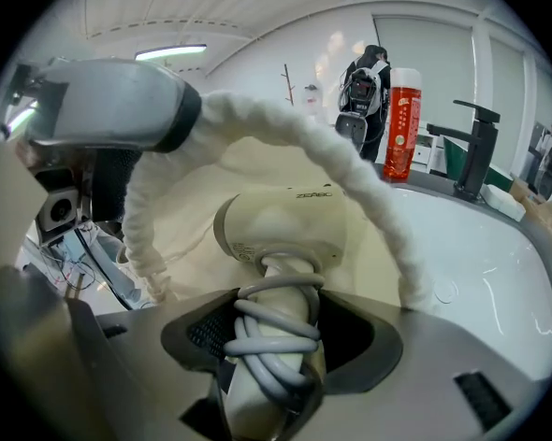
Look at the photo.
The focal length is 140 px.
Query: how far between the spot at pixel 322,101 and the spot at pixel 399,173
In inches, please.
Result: 107.4 inches.
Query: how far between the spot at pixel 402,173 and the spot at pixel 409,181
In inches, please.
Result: 0.9 inches.
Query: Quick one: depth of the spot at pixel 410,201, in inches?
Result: 7.7 inches.
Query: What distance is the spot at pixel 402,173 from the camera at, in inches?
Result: 8.9 inches.
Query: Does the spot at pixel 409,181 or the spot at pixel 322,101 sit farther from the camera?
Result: The spot at pixel 322,101.
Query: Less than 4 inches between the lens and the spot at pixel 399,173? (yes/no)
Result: No.
